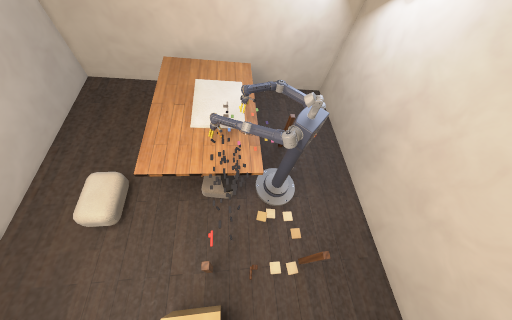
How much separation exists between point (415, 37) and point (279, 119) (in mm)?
1923

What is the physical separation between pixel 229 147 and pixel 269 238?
1.19 m

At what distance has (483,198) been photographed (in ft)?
4.82

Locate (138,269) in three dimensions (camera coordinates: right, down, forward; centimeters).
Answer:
(-119.9, 111.8, 202.4)

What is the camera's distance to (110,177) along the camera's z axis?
2166 mm

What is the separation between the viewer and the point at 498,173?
1390mm

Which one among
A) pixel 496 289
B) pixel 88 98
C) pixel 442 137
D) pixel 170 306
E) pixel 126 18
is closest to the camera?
pixel 496 289

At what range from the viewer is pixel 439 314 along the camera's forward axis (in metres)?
1.77

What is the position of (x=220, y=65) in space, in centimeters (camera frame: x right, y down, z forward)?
(-49.7, -132.2, 277.4)

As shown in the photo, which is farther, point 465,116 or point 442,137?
point 442,137

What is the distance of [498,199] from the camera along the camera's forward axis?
1.39 m

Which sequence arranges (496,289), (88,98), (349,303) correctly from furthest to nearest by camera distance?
(88,98) → (349,303) → (496,289)

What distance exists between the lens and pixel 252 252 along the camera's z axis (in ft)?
7.41

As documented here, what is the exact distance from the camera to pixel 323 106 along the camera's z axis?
5.593 feet

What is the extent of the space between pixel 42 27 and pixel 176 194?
2644mm

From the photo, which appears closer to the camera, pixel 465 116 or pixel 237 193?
pixel 465 116

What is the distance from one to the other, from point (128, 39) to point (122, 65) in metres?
0.49

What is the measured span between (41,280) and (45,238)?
0.40 metres

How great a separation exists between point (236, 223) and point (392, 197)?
5.995 feet

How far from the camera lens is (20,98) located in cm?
218.3

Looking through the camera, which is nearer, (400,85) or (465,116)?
(465,116)

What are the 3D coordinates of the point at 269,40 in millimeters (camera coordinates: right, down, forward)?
(207, -1830, 3037)

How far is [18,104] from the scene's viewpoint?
7.091 feet
